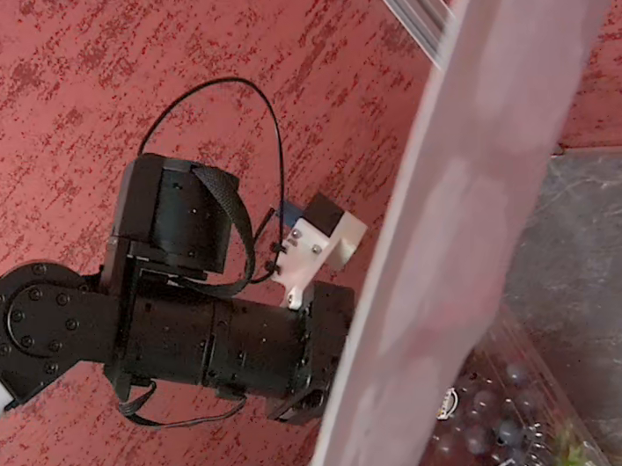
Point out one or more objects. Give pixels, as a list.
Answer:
- sheet [462, 206]

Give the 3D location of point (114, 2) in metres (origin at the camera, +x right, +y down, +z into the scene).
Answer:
(-0.191, -0.204, 0.597)

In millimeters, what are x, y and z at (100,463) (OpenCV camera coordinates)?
(-231, 237, 618)

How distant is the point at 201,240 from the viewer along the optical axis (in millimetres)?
351

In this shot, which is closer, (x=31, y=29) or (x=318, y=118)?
(x=31, y=29)

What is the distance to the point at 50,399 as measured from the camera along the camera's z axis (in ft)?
1.954

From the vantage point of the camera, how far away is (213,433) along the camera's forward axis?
26.02 inches

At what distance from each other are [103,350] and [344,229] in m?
0.181

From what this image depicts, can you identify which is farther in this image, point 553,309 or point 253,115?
point 253,115

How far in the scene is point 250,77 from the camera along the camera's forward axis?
65.0 centimetres

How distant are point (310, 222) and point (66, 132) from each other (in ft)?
1.004

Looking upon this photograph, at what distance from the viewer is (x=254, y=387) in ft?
1.169

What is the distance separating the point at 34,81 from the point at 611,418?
570 mm

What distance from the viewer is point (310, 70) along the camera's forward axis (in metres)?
0.673

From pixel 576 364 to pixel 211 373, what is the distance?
31.8 centimetres

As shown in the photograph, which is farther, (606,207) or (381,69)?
(381,69)

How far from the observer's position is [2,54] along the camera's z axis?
1.853 ft

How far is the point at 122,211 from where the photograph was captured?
0.341m
